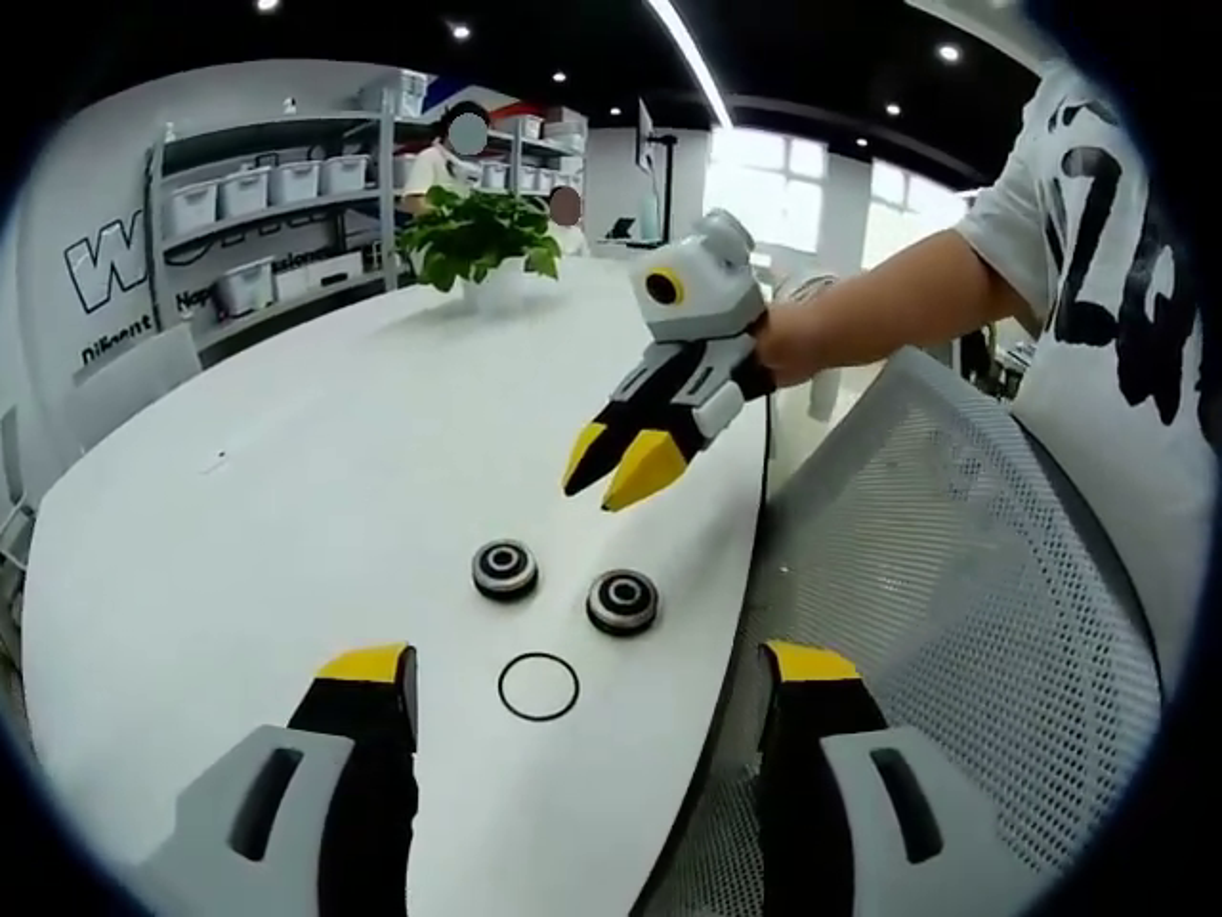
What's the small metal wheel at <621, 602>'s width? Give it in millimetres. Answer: ~43 mm
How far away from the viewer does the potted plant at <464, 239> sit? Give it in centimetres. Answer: ~69.8 cm
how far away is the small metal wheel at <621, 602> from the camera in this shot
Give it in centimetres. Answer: ~22.9 cm
